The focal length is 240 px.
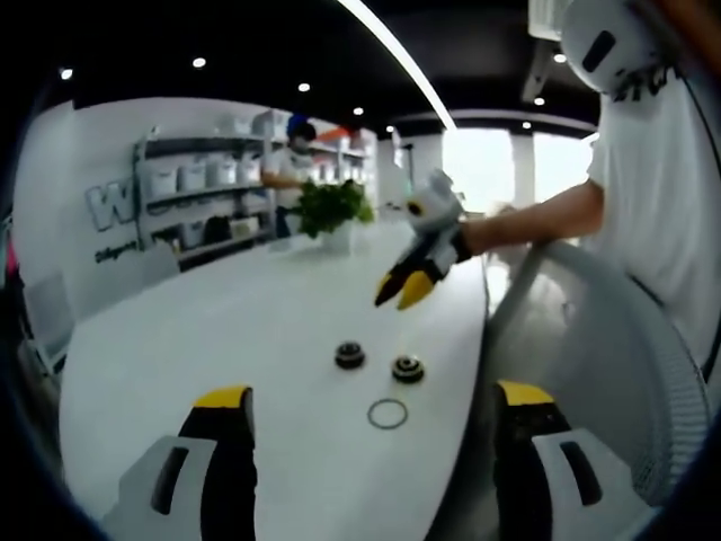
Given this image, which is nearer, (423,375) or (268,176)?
(423,375)

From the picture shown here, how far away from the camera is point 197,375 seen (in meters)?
0.286

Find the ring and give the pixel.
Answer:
(385, 414)

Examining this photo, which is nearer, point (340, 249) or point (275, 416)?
point (275, 416)

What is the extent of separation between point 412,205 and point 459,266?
1.560 feet

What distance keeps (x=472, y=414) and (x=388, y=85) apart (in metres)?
4.634

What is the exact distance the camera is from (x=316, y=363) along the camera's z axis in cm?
33.3

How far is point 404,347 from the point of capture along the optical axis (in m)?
0.359

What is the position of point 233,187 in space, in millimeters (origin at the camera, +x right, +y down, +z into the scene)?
(-1313, -874, 1962)

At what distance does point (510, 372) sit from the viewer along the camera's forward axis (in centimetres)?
26.1

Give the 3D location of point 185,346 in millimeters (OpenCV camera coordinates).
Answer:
(-358, 135, 355)

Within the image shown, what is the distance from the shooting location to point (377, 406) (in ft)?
0.827

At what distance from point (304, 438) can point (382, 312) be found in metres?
0.302

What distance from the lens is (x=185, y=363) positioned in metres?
0.308

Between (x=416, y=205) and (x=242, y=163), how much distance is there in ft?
7.782

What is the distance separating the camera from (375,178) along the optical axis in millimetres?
4867

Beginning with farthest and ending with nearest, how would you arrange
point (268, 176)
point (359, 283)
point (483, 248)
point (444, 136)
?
1. point (444, 136)
2. point (268, 176)
3. point (359, 283)
4. point (483, 248)

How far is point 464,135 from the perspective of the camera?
4.285 meters
